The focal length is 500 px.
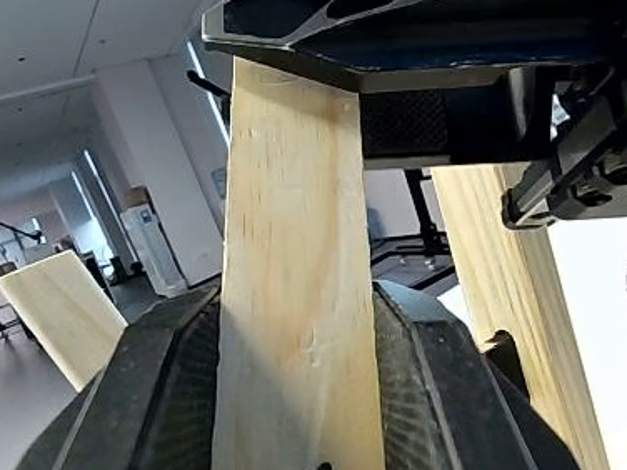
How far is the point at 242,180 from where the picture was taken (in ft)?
0.333

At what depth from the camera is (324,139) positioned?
0.335 ft

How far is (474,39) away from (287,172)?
4.5 centimetres

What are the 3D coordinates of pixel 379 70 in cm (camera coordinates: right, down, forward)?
(1.3, -3.1, 9.9)

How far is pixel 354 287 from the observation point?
9.1cm

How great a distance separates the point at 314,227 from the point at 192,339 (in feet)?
0.108

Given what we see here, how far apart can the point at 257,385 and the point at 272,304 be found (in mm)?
14

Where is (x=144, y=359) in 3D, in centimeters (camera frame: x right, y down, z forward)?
(-2.4, 1.7, 6.9)

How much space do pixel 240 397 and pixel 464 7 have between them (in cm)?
8.4

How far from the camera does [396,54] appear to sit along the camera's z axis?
100 mm

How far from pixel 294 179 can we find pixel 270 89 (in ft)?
0.069

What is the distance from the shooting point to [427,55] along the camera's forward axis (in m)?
0.102

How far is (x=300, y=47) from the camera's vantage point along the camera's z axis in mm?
99

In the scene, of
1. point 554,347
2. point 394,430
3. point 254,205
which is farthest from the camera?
point 554,347

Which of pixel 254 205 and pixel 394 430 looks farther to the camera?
pixel 254 205

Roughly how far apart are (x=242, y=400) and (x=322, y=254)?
0.030m

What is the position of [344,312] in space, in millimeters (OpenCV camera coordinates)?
(5, 14, 89)

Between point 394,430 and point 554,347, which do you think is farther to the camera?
point 554,347

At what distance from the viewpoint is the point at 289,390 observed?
0.269ft

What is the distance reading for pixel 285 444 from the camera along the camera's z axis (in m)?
0.078

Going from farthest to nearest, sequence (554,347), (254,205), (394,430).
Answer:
1. (554,347)
2. (254,205)
3. (394,430)

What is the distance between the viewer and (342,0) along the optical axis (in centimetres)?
9.8
